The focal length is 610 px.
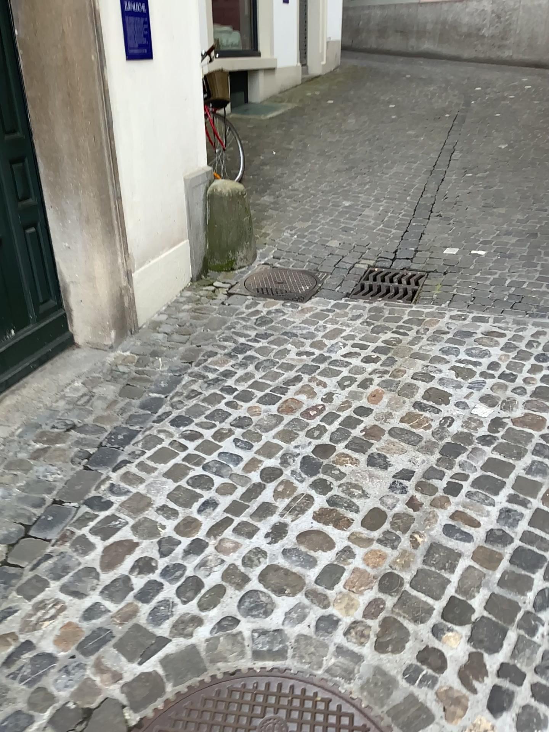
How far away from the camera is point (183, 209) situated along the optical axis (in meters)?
3.67

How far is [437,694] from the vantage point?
147cm

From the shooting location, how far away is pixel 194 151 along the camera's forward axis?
3598 mm

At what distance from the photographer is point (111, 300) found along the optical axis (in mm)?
3141

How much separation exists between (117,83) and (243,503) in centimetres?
207

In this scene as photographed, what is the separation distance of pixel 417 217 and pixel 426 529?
3.35 meters

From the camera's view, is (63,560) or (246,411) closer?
(63,560)

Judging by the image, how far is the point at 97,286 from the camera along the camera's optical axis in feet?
10.1

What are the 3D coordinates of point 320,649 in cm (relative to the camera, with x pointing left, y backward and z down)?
(-12, -159, 76)

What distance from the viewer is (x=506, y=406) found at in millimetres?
2539

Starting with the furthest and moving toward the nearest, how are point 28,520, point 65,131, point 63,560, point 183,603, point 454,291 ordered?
point 454,291 → point 65,131 → point 28,520 → point 63,560 → point 183,603

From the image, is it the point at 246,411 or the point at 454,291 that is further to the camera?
the point at 454,291

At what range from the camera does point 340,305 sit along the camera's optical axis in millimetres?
3605

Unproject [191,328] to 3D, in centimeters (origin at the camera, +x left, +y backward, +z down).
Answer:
(46, -340, -16)

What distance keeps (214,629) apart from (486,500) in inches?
39.3

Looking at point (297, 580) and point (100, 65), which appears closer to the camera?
point (297, 580)

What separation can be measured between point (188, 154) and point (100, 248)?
930mm

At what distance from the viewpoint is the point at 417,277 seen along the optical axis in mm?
3877

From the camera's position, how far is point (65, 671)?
156cm

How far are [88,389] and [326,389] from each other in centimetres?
111

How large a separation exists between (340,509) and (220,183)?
2.73m

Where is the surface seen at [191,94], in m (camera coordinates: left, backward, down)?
(0.47, -3.45, -1.50)

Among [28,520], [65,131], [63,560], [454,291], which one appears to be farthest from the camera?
[454,291]
